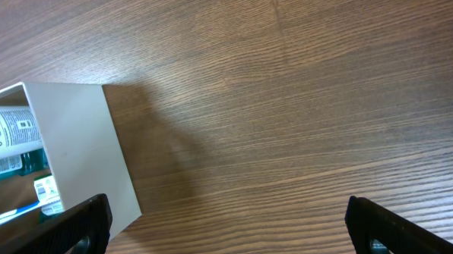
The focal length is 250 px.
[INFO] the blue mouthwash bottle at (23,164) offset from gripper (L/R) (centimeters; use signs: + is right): -27.7
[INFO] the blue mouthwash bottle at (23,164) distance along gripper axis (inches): 7.5
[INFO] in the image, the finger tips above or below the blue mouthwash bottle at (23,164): below
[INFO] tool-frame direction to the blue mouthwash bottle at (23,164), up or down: down
